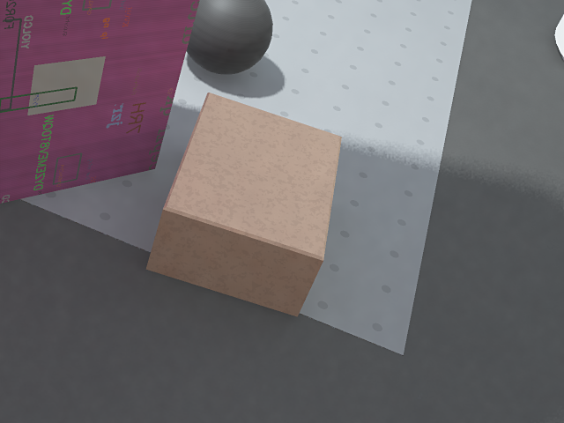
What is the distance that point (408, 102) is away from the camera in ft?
1.37

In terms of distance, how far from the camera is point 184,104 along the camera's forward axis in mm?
364

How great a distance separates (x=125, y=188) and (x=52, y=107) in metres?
0.05

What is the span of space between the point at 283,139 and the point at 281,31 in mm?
131

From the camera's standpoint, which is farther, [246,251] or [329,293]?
[329,293]

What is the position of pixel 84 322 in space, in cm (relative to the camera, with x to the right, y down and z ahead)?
(-6.0, 3.4, 26.8)

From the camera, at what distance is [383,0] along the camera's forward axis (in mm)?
490

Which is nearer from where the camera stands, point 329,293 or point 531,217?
point 329,293

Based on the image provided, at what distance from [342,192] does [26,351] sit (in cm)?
14.5

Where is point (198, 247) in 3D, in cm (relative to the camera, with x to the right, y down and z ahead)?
(-2.6, 1.1, 28.0)

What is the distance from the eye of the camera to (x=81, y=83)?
277 mm

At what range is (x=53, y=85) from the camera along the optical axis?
0.889 ft

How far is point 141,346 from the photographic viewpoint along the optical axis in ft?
0.88

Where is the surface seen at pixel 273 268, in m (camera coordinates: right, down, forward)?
(-0.003, 0.018, 0.282)

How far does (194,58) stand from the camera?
1.229 ft

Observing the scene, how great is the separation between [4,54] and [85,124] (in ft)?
0.14

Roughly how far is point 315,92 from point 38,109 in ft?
0.52

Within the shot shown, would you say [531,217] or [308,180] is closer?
[308,180]

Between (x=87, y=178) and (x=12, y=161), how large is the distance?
1.28 inches

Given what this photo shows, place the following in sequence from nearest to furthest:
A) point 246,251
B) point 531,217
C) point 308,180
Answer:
point 246,251 → point 308,180 → point 531,217

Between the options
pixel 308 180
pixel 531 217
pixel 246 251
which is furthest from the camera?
pixel 531 217

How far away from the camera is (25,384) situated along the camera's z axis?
24.6 cm

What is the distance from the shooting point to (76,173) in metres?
0.30
